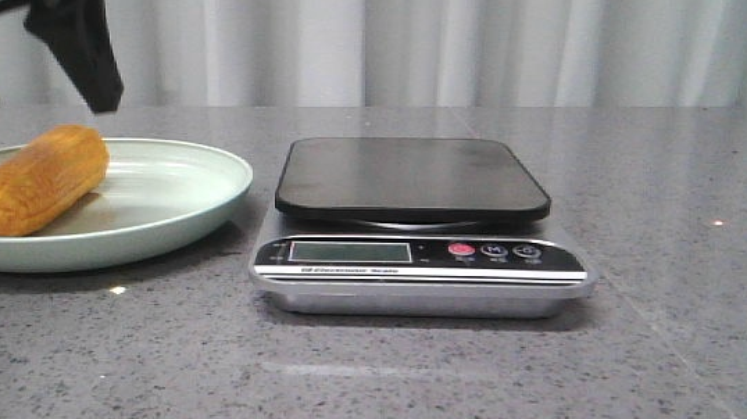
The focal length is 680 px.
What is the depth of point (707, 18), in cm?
72.7
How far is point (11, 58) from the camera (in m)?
0.771
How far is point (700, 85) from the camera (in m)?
0.749
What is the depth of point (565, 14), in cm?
73.7
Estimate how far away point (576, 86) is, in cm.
75.2
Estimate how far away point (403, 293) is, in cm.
27.6
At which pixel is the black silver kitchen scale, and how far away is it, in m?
(395, 218), 0.323 m
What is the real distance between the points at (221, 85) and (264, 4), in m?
0.115
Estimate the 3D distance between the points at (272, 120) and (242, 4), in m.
0.145
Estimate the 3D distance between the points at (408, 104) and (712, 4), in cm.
33.4
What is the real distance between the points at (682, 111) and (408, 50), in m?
0.315
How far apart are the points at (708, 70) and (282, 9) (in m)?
0.478
